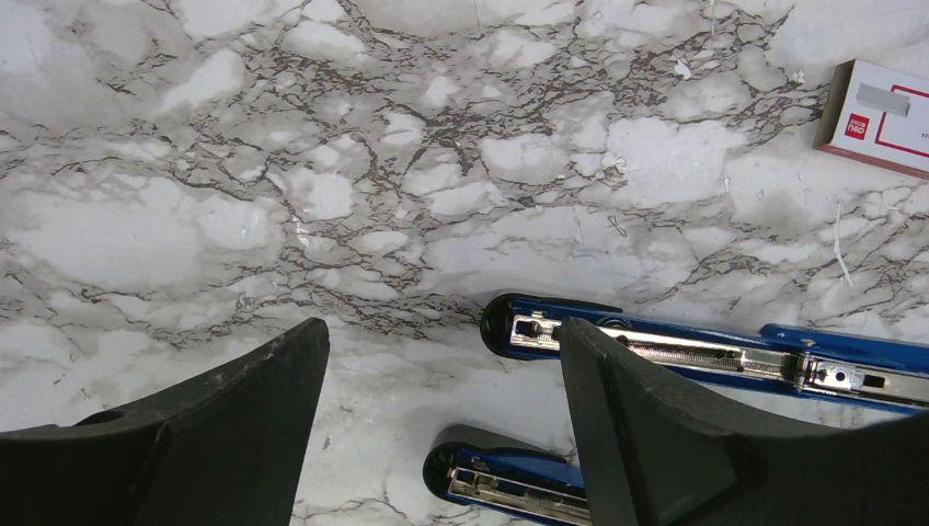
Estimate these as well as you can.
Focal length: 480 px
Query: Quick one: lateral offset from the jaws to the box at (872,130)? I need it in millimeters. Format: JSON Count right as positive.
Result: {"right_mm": 190}
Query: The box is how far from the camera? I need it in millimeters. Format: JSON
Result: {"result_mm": 212}
